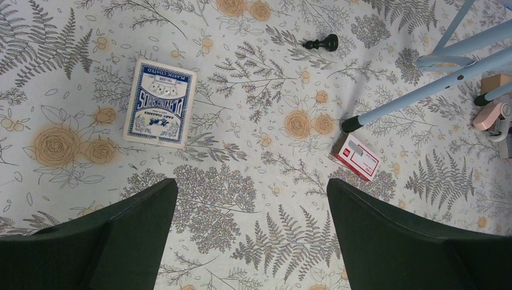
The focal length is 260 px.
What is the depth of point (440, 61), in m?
0.319
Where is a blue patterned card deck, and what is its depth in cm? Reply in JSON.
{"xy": [157, 124], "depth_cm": 28.1}
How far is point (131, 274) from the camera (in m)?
0.094
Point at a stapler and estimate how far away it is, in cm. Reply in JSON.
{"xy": [493, 120], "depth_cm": 44.1}
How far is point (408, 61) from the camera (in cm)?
42.2
